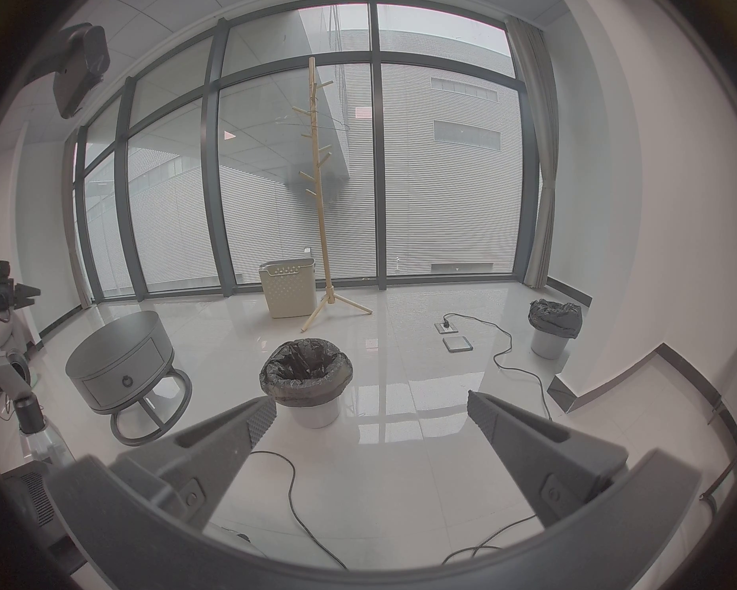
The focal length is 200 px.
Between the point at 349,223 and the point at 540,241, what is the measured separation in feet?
5.805

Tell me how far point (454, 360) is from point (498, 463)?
0.510 metres

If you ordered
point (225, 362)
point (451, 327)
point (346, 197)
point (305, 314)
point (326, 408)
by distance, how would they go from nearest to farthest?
point (326, 408)
point (225, 362)
point (451, 327)
point (305, 314)
point (346, 197)

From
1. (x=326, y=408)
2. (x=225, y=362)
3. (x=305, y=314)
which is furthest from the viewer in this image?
(x=305, y=314)

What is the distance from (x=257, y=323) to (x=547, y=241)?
2497 mm

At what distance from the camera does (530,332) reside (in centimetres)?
105.3

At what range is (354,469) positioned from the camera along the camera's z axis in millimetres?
487

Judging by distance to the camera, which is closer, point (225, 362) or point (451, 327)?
point (225, 362)

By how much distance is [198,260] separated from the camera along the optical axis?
1.741m

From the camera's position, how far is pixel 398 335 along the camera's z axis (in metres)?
1.133

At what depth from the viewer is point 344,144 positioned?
1457 mm

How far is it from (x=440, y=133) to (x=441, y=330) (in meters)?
1.624

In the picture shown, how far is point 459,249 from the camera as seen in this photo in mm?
1822

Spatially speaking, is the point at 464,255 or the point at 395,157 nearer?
the point at 395,157

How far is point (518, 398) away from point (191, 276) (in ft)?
9.302

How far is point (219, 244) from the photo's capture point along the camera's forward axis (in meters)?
1.596

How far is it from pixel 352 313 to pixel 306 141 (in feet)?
4.741

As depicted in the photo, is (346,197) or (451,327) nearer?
(451,327)

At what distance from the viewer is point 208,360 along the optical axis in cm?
91.8

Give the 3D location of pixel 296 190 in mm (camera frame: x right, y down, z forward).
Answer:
(-614, -888, 1580)

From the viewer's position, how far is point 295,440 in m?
0.572

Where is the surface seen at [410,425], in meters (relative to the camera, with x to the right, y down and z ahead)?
(0.144, 0.446, 0.621)

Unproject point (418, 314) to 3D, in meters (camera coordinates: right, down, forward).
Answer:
(0.335, 0.127, 1.352)
